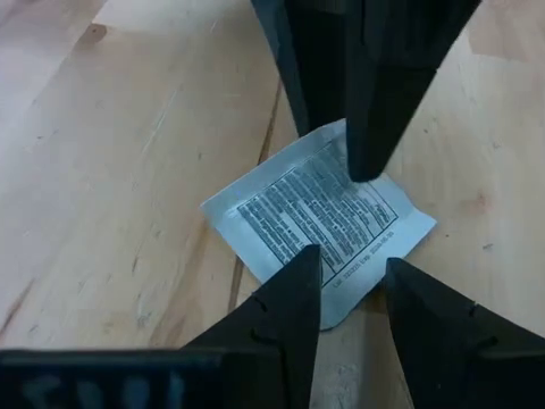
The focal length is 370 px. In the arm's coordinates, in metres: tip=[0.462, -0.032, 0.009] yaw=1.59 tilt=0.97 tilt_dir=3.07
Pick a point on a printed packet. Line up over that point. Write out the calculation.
Printed packet: at (316, 223)
Going straight down, the gripper lands at: (350, 271)
Error right in the picture: about -0.012 m
Error up in the picture: about 0.009 m
Picture right, in the arm's axes = (cos(yaw), sin(yaw)) = (cos(1.59), sin(1.59)) = (-0.019, 1.000)
Picture up, in the arm's axes = (-sin(yaw), cos(yaw)) = (-1.000, -0.019)
Move = error right * picture right + error up * picture up = -0.012 * (-0.019, 1.000) + 0.009 * (-1.000, -0.019) = (-0.009, -0.012) m
New position = tip + move = (0.462, -0.032) + (-0.009, -0.012) = (0.453, -0.044) m
Length of the move = sqrt((-0.009)^2 + (-0.012)^2) = 0.015 m
Lined up to begin with (within 0.02 m)? 0.015 < 0.02, so yes
